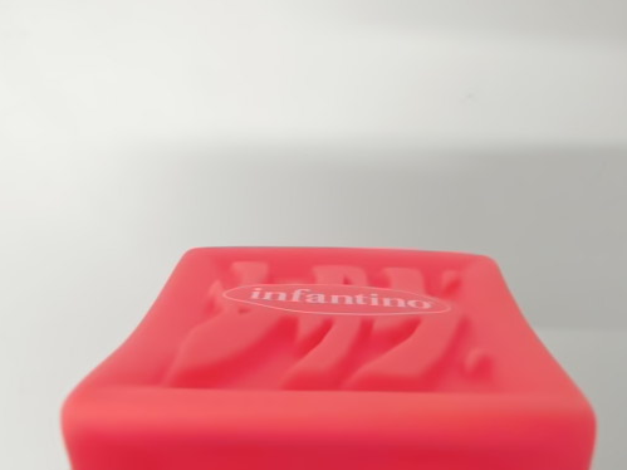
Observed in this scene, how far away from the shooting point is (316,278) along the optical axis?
10.2 centimetres

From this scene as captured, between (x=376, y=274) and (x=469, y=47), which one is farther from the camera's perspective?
(x=469, y=47)

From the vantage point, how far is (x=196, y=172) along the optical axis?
197 millimetres

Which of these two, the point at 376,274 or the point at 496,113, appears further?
the point at 496,113

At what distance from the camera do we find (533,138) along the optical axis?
18.9 centimetres

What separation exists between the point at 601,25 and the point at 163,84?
127 millimetres

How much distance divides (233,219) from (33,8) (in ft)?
0.265

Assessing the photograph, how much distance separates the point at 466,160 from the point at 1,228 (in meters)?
0.145

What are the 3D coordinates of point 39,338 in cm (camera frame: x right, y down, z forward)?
(-8.9, 3.4, 21.4)

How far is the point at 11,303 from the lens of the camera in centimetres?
21.1

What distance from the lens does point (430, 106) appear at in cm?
18.8

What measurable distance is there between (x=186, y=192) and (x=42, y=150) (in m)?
0.044

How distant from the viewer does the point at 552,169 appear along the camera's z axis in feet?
0.626

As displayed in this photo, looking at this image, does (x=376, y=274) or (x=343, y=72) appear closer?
(x=376, y=274)

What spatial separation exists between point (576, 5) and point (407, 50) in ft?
0.159

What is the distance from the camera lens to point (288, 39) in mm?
186

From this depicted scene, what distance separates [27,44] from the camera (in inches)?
7.51

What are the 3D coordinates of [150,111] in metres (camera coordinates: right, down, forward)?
(-0.048, -0.037, 0.193)

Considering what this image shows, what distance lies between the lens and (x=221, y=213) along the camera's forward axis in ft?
0.656

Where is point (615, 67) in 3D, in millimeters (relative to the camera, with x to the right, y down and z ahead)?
(87, -48, 182)

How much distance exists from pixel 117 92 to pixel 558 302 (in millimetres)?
150
